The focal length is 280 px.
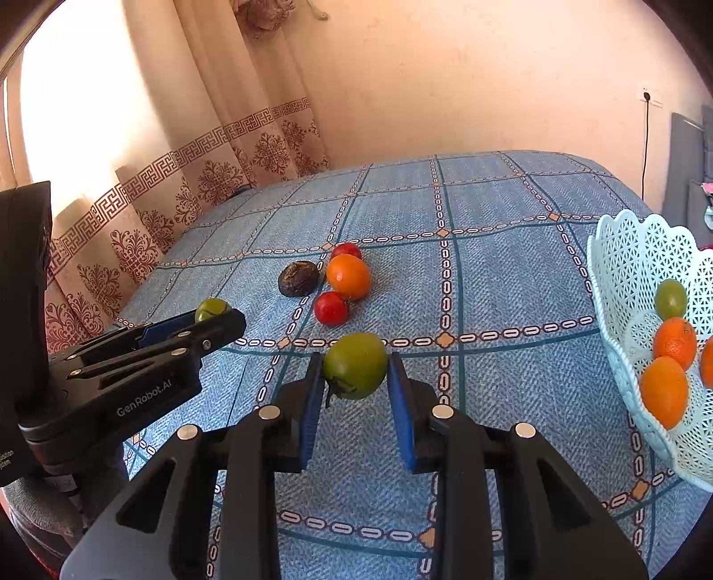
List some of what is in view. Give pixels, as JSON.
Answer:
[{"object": "green fruit", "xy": [671, 298]}, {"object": "pale blue lattice basket", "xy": [633, 250]}]

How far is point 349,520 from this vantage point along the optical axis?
110 mm

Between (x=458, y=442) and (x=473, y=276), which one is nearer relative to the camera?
(x=458, y=442)

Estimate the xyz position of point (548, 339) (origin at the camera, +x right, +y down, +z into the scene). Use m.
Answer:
(0.131, 0.032, 0.149)

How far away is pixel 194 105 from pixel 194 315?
0.62 meters

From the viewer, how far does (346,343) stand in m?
0.11

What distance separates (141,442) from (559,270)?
15.72 inches

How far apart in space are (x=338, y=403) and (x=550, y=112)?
1.19m

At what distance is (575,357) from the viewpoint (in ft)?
0.43

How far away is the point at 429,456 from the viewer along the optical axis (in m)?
0.06

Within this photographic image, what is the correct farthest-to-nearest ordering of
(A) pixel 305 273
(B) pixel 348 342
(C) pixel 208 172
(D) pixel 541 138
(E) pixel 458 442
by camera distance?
(D) pixel 541 138 > (C) pixel 208 172 > (A) pixel 305 273 > (B) pixel 348 342 > (E) pixel 458 442

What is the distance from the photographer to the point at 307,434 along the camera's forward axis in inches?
2.94

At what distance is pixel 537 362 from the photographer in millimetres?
142

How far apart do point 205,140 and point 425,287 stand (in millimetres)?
652

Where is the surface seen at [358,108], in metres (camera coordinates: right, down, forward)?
(0.018, -0.728, 0.909)

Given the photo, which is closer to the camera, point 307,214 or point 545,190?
point 545,190

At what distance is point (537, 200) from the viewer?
0.25 metres

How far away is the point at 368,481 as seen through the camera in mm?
124
